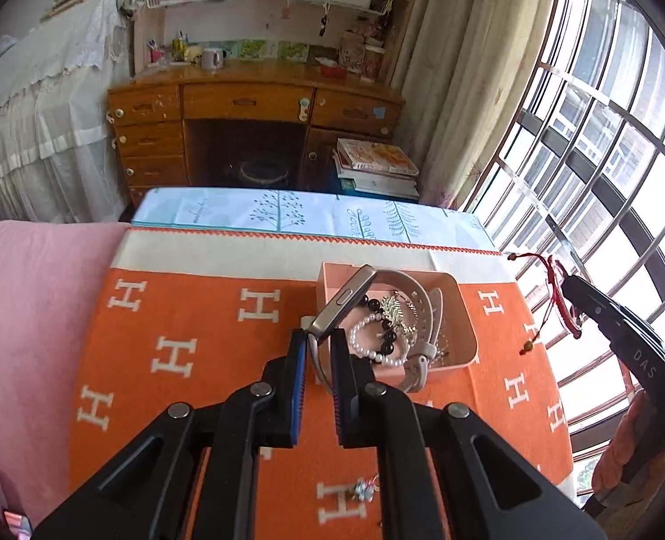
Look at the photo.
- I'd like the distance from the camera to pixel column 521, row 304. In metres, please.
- About 0.396 m from the camera.
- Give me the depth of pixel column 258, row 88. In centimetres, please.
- About 78.2 cm.
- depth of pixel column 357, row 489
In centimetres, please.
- Approximately 18.7 cm.
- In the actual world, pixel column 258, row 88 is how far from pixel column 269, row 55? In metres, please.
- roughly 0.571 m
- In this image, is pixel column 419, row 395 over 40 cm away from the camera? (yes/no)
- no
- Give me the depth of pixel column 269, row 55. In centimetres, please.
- Roughly 107.2 cm from the viewpoint.
